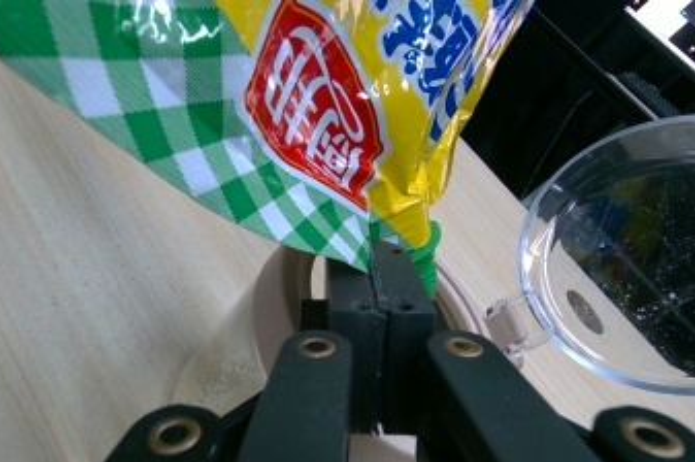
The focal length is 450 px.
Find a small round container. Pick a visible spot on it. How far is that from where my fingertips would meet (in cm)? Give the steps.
Where the fingertips would meet: pixel (358, 273), depth ~ 11.2 cm
Small round container: pixel (640, 248), depth ~ 14.1 cm
Ahead = object depth - fingertip depth = 14.1 - 11.2 = 2.9 cm
Right of the fingertips ~ 9.2 cm
Down from the fingertips ~ -0.6 cm
Distance = sqrt(ahead**2 + right**2 + down**2) = sqrt(2.9**2 + 9.2**2 + (-0.6)**2) = 9.7 cm
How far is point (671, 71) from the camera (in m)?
1.38
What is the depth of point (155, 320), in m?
0.19
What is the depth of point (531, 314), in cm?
14.9
